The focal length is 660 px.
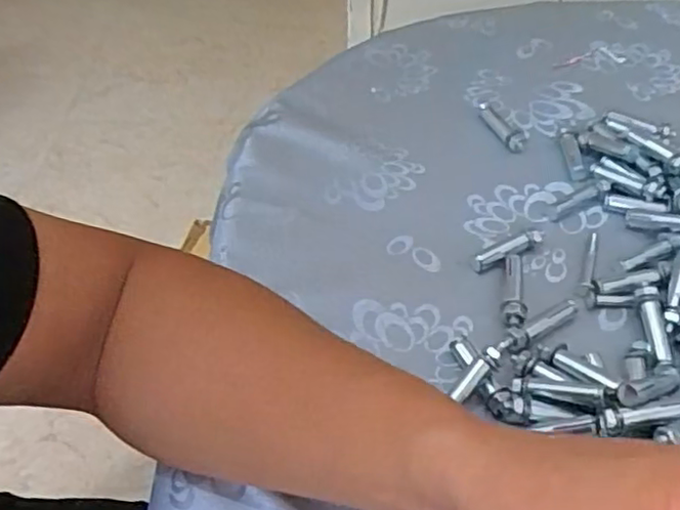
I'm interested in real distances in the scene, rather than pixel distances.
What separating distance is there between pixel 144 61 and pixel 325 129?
5.112 ft

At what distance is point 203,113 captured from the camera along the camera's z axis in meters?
1.74

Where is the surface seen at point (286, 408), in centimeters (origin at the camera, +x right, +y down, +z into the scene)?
(-2.3, 6.7, 28.9)

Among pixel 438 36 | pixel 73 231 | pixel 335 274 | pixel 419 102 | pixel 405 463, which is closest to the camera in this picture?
pixel 405 463

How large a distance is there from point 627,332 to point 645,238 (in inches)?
3.08

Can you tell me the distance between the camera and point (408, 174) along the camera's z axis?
48.9cm

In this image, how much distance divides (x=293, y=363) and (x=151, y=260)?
100mm

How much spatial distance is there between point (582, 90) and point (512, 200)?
153 mm

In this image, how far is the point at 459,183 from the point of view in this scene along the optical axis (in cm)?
48.0

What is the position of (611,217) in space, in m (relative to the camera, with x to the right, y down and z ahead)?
(0.191, -0.026, 0.455)

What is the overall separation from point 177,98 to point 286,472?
5.382 feet

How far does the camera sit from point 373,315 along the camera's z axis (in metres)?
0.41

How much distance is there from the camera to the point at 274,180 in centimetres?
48.7

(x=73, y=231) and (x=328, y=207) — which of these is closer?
(x=73, y=231)

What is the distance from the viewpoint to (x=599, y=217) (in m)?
0.46

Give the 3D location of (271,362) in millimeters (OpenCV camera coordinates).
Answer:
(-30, 48, 295)

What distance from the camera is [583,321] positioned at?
0.40 metres

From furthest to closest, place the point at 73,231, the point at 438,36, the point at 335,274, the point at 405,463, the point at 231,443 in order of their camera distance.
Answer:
the point at 438,36 → the point at 335,274 → the point at 73,231 → the point at 231,443 → the point at 405,463

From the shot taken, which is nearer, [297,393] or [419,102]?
[297,393]

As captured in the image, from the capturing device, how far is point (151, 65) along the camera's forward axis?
1916mm

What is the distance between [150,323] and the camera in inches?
12.02

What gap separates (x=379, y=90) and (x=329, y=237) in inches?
6.67

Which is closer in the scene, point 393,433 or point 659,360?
point 393,433
